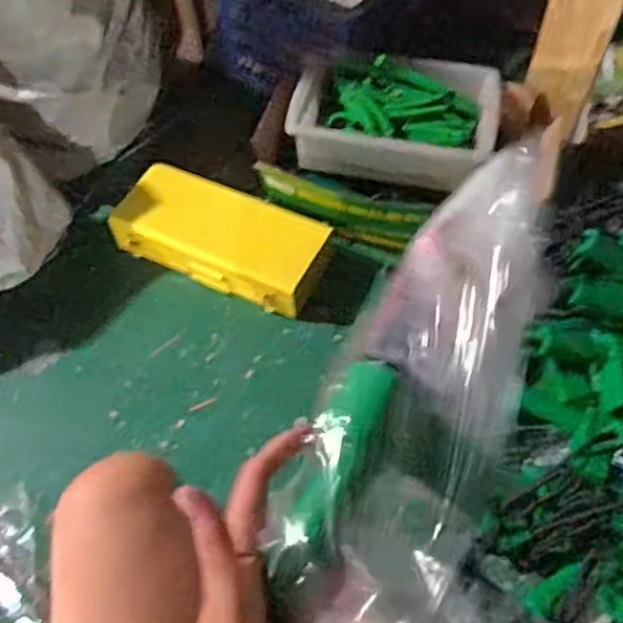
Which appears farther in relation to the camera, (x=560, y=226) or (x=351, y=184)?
(x=351, y=184)

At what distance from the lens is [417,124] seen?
3.592ft

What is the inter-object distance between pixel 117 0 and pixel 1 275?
1.650ft

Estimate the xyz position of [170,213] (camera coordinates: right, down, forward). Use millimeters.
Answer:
(-243, -168, 1162)

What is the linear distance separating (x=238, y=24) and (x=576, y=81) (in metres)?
0.678

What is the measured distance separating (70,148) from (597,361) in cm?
96.7

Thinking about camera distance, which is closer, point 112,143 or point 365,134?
point 365,134

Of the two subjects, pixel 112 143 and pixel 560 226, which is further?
pixel 112 143

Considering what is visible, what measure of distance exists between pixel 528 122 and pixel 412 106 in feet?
0.745

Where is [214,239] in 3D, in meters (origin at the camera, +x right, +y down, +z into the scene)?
(-0.165, -0.121, 1.146)

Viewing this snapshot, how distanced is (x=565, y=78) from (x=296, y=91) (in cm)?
44.4

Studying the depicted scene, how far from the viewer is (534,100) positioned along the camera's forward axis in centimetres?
116.4

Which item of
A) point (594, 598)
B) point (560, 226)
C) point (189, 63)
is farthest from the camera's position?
point (189, 63)

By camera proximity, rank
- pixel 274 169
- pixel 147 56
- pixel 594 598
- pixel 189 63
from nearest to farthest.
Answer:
pixel 594 598
pixel 274 169
pixel 147 56
pixel 189 63

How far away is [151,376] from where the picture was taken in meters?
1.075

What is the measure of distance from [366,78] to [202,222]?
368 mm

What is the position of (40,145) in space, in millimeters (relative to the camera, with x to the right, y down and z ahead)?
(-478, -292, 1200)

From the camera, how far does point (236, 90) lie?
5.113 ft

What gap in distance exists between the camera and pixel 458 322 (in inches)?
16.03

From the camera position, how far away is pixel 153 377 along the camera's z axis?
1.074 metres

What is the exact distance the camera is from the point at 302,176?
1116 millimetres

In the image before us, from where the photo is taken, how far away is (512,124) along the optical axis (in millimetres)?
1197

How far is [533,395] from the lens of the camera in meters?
1.006
